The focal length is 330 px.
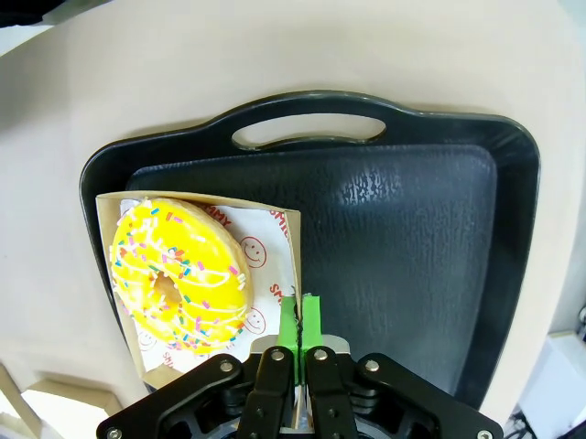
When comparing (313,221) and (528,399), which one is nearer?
(313,221)

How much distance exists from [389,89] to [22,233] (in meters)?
0.308

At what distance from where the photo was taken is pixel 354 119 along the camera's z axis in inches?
7.06

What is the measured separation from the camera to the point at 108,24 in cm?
16.6

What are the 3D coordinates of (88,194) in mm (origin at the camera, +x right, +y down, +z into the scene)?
(-126, -20, 176)

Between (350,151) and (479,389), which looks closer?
(350,151)

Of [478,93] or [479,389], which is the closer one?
[478,93]

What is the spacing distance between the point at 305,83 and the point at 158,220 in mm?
113

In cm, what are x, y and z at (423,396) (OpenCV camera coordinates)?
(3.6, 4.7, 8.0)

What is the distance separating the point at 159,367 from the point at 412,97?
237 millimetres

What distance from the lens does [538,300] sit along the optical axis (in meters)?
0.233

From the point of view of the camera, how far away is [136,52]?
0.571 ft

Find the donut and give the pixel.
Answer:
[179, 274]

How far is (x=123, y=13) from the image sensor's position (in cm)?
16.4

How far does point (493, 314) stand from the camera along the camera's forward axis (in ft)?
0.710

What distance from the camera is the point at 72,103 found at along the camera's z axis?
0.184 m

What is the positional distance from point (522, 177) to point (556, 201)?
0.065m

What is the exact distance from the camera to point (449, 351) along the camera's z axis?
0.243 m
